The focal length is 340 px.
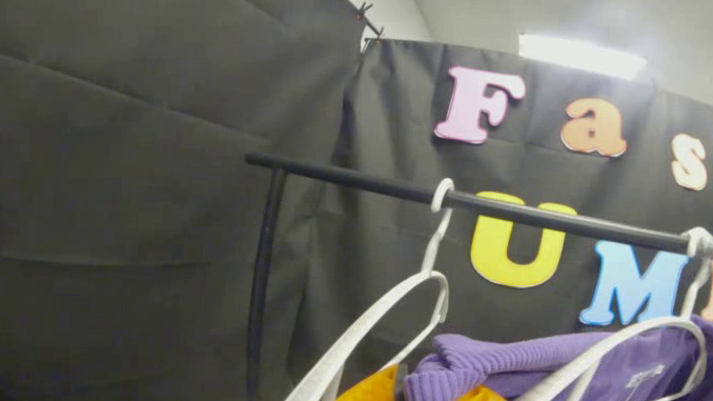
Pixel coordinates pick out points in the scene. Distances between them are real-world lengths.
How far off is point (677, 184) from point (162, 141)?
59.94 inches

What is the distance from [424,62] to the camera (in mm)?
1167

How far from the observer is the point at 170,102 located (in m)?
0.662

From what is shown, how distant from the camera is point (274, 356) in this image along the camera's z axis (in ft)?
3.062

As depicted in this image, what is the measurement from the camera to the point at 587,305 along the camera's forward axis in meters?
0.783

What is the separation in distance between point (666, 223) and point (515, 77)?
0.800 m

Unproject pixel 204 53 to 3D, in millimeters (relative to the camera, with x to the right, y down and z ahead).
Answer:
(-392, -402, 700)

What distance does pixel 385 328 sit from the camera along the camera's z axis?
35.29 inches

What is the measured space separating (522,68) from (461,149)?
451 mm

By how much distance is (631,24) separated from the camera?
5.425 ft

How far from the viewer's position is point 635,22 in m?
1.602

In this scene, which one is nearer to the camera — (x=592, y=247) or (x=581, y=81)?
(x=592, y=247)

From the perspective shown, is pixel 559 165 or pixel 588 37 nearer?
pixel 559 165

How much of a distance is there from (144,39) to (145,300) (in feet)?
2.163

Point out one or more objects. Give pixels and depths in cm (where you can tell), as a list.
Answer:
- empty white hanger [348,344]
- black rail [566,219]: 25.1 cm
- purple knit garment [649,382]

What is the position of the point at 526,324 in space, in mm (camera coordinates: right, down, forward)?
(483, 423, 834)

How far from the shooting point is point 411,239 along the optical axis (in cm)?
97.9

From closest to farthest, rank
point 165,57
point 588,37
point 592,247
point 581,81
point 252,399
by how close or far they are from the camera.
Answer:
point 252,399, point 165,57, point 592,247, point 581,81, point 588,37
